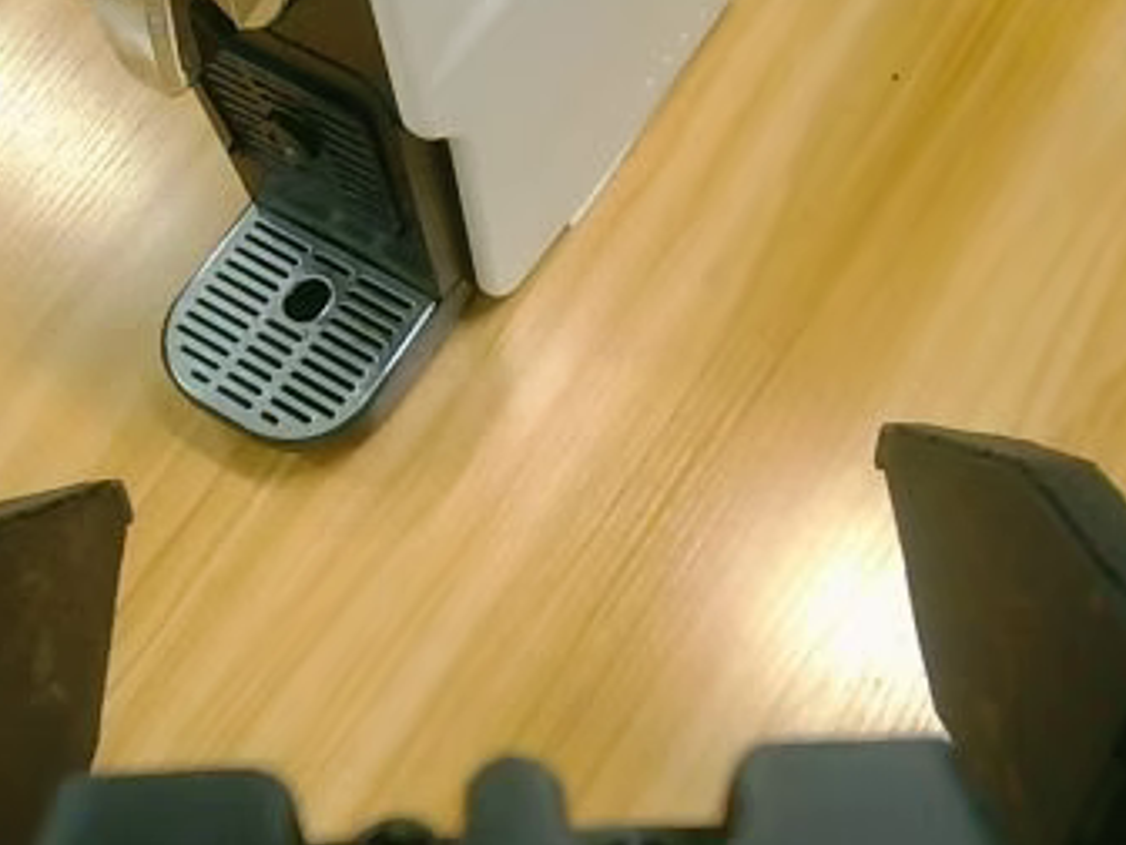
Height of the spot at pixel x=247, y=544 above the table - 0.0 centimetres.
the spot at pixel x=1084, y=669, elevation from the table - 24.3 centimetres.
